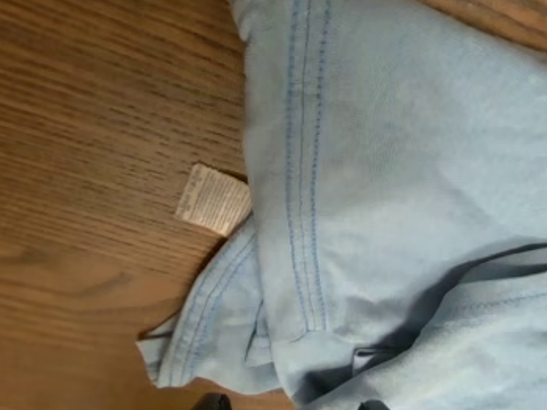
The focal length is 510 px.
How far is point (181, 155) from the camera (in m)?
0.183
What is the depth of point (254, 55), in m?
0.154
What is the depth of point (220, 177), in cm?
18.8
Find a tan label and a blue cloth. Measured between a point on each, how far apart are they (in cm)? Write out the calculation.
Tan label: pixel (217, 205), depth ~ 19.6 cm
Blue cloth: pixel (508, 258), depth ~ 19.7 cm
Difference across the image ~ 11.5 cm
Depth difference = 19.7 - 19.6 = 0.1 cm
Total distance = sqrt(difference across the image**2 + depth difference**2) = sqrt(11.5**2 + 0.1**2) = 11.5 cm
